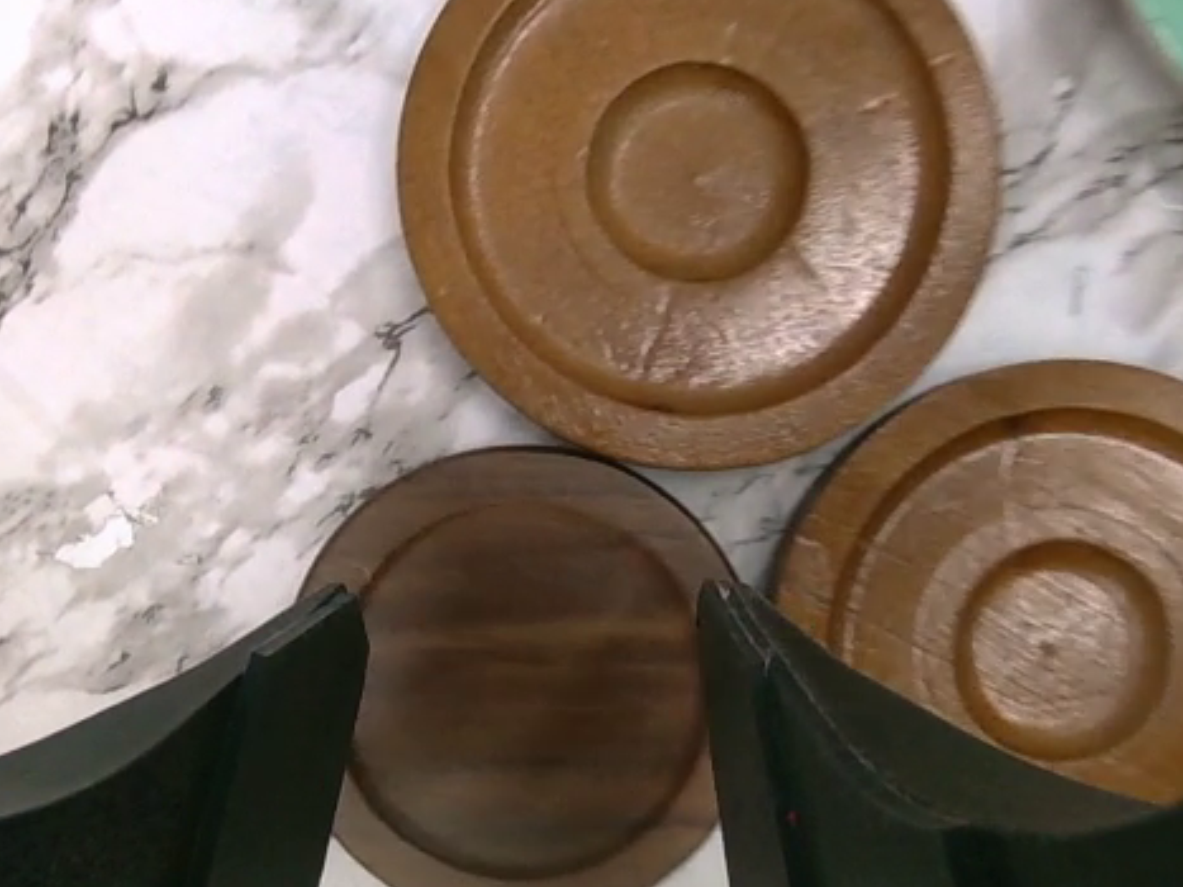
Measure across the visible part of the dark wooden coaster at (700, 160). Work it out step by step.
Physical size ≈ 10.9 cm
Edges: (401, 169), (996, 169)
Size in pixels = 996 - 401 = 595 px
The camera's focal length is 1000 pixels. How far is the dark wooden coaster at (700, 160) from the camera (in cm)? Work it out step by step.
Depth = focal length × physical size / size in pixels = 1000 × 10.9 / 595 = 18.3 cm
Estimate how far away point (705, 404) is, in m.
0.182
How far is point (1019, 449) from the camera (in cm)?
18.2
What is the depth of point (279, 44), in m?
0.191
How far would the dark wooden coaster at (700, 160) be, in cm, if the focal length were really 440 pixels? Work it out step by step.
Depth = focal length × physical size / size in pixels = 440 × 10.9 / 595 = 8.1 cm
